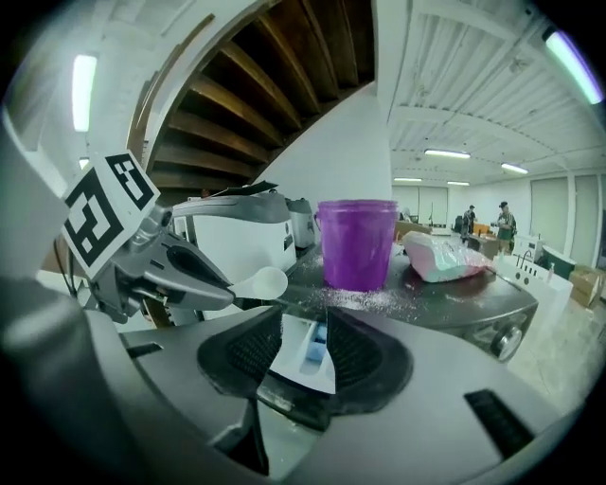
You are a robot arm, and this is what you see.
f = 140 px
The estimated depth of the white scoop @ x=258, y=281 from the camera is 175 mm.
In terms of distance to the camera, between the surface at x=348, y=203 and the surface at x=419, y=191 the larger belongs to the surface at x=419, y=191.
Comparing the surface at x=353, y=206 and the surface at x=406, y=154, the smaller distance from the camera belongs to the surface at x=353, y=206.
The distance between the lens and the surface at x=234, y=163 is 1407 mm.
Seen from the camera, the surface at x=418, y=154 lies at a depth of 2852 mm.
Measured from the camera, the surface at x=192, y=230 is 438 mm away.
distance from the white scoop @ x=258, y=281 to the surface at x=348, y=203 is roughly 176 mm
